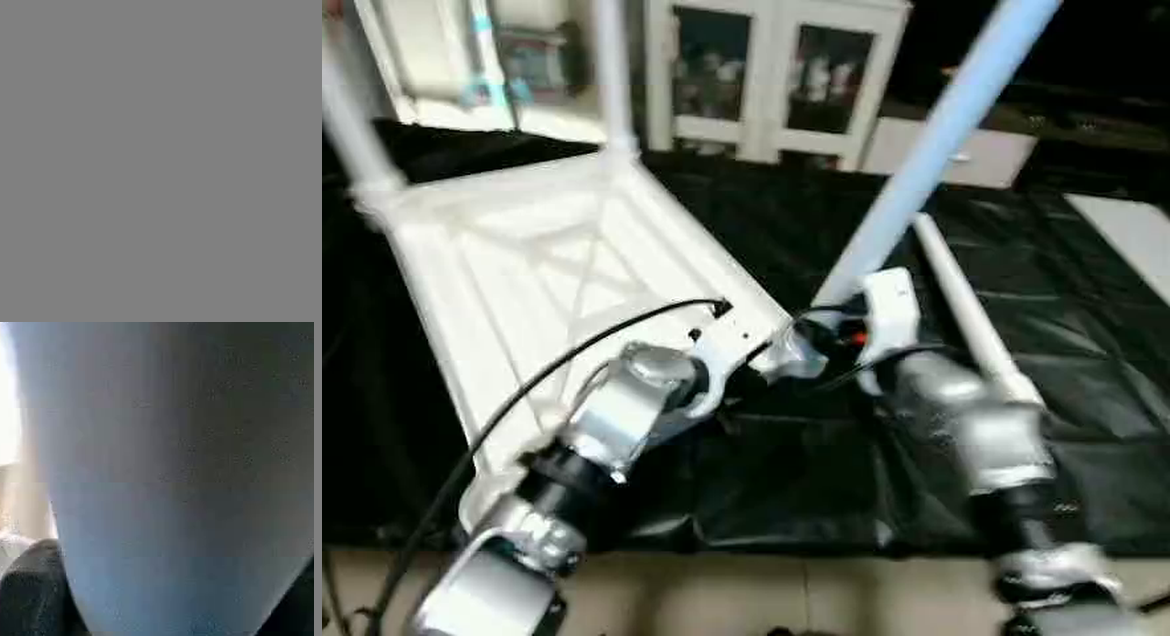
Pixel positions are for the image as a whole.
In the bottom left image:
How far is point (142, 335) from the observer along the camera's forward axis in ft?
0.137

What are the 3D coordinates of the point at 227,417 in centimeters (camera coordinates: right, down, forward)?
(0.7, -0.6, 4.6)

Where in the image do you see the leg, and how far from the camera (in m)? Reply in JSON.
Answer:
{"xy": [203, 450], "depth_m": 0.048}

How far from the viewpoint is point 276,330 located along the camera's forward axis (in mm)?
41

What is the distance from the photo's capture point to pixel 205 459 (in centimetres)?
4.9

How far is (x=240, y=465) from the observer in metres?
0.050

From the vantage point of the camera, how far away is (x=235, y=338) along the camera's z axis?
41mm

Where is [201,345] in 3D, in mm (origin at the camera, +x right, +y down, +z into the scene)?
(4, -12, 42)

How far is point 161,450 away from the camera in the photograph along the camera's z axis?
4.9 centimetres

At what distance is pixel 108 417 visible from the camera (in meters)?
0.048

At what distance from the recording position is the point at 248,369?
0.141 feet
